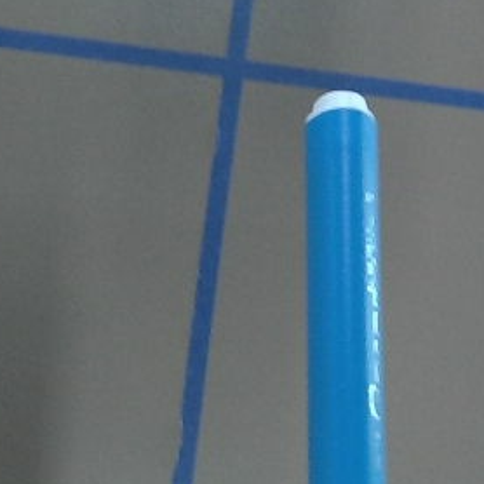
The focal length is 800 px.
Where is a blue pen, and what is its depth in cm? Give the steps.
Pixel: (347, 383)
Edge pixels: (309, 404), (383, 402)
Size in the image = √((383 - 309)² + (404 - 402)²) = 74 px
Physical size ≈ 1.5 cm
Depth = focal length · physical size / size in the image = 800 · 1.5 / 74 = 16.2 cm
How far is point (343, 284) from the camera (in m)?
0.158
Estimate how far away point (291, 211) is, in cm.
41.0
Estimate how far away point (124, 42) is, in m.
0.405
